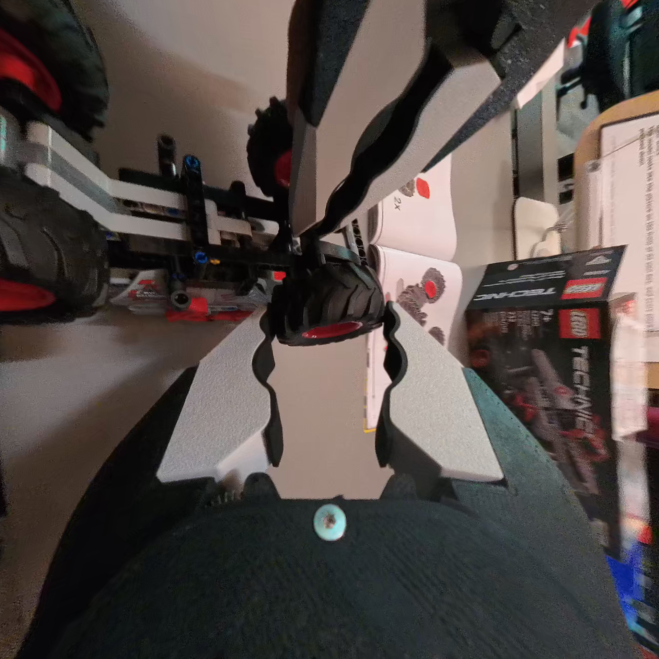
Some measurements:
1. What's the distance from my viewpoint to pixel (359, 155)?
~126 millimeters
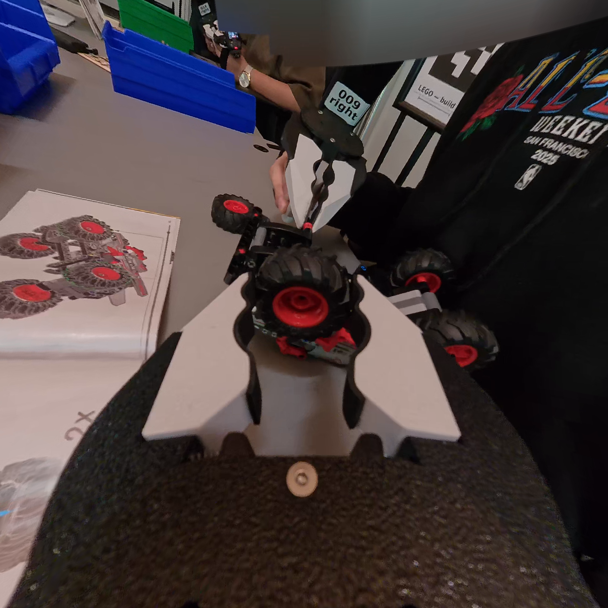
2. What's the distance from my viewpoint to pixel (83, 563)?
~41 millimeters
